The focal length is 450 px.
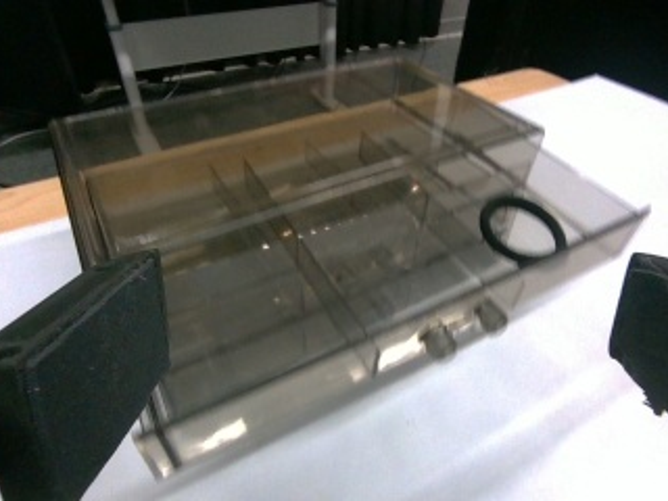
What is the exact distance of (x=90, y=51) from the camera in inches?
63.07

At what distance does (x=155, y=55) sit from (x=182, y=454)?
172.7 centimetres

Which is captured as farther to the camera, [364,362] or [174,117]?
[174,117]

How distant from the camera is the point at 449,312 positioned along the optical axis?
0.161 metres

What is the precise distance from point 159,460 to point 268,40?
1866mm

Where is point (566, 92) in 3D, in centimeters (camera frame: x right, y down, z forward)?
(28.9, -19.6, 55.2)

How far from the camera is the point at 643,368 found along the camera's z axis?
0.078 metres

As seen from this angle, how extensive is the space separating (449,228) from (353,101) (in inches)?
4.91

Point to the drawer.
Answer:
(343, 314)

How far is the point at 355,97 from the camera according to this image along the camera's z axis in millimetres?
311

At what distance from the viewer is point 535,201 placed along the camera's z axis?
0.252 meters

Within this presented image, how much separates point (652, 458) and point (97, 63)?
1.924 m

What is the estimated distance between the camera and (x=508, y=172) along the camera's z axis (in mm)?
250

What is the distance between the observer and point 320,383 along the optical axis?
0.150 metres

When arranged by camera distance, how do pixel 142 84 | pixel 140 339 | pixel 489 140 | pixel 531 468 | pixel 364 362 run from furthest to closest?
1. pixel 142 84
2. pixel 489 140
3. pixel 531 468
4. pixel 364 362
5. pixel 140 339

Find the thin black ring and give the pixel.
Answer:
(525, 228)

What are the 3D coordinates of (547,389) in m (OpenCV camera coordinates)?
(0.118, 0.076, 0.245)

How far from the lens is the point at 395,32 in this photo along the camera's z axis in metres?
2.368

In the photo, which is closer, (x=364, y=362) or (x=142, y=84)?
(x=364, y=362)
